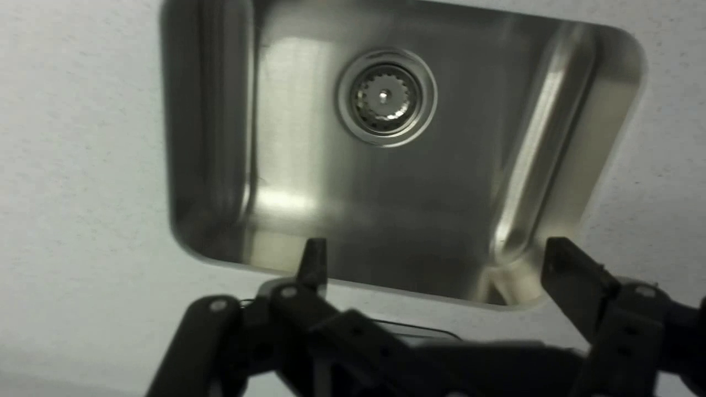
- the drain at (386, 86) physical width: 12 cm.
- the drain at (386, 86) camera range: 48 cm.
